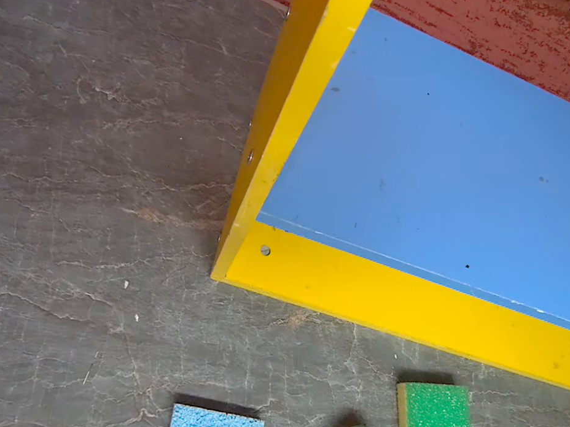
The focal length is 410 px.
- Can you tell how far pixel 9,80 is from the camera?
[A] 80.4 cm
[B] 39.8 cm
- B
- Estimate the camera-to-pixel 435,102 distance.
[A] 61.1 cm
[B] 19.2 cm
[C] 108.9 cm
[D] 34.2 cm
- D
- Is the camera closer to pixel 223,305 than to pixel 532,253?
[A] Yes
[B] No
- B
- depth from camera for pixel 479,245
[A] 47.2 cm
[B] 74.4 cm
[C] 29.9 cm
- C
